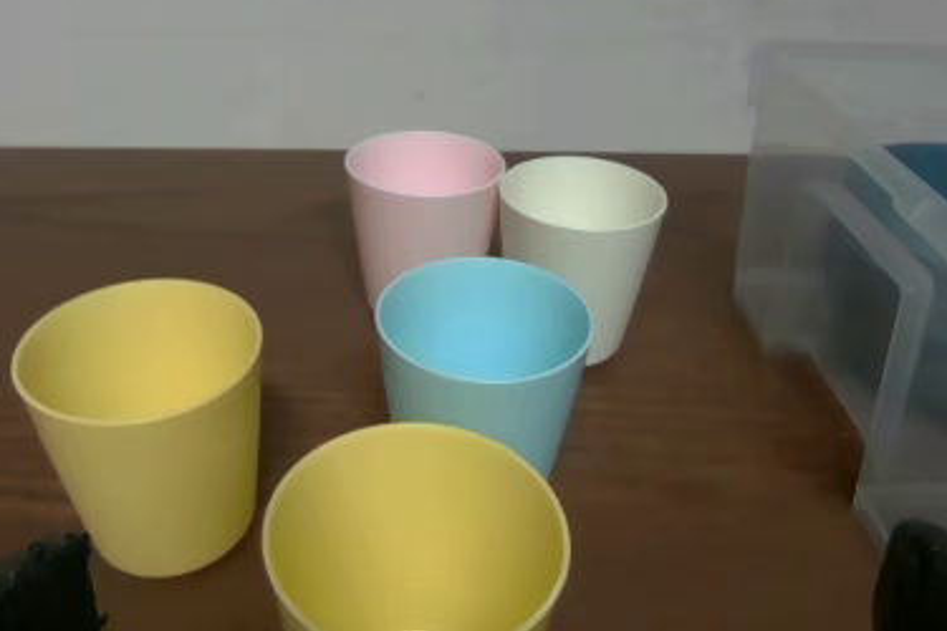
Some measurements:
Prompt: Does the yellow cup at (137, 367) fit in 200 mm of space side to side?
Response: Yes.

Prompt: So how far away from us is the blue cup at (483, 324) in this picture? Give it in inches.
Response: About 12.7 in.

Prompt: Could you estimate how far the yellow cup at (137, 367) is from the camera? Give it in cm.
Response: About 29.3 cm.

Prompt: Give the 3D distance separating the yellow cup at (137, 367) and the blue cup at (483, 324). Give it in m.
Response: About 0.128 m.

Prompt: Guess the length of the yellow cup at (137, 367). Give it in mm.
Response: About 100 mm.

